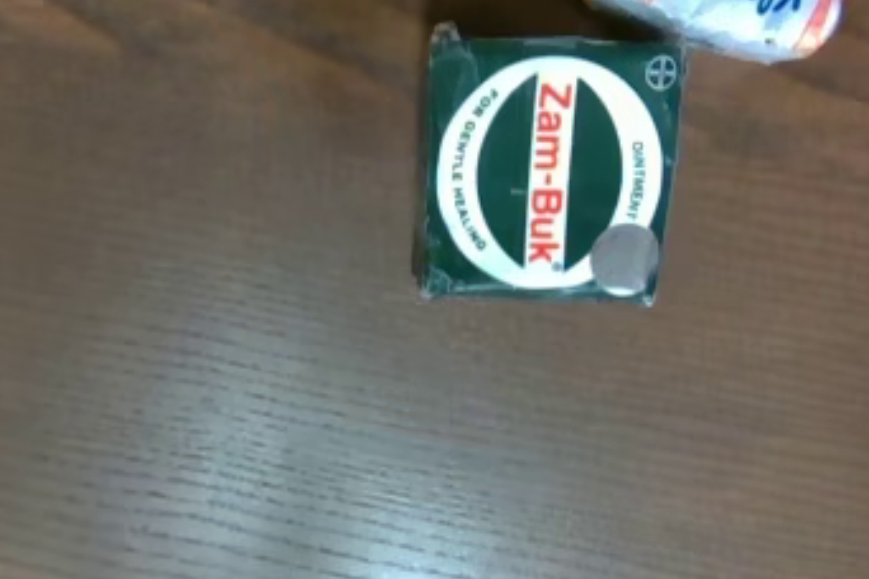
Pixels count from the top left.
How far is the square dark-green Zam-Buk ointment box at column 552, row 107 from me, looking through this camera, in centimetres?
19.7 cm
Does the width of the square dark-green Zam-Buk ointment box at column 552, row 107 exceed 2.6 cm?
yes
